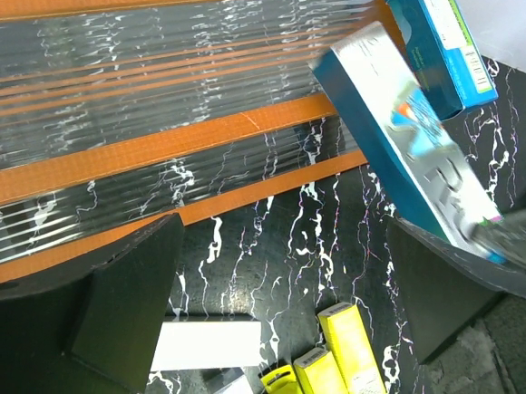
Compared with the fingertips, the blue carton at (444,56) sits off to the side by 139 mm to the right.
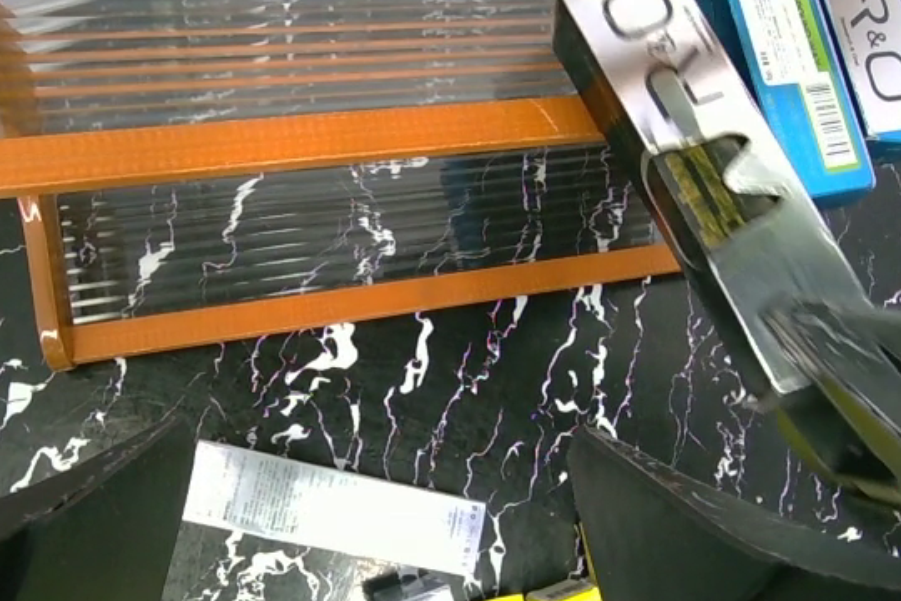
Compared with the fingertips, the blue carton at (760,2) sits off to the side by 162 mm to the right.
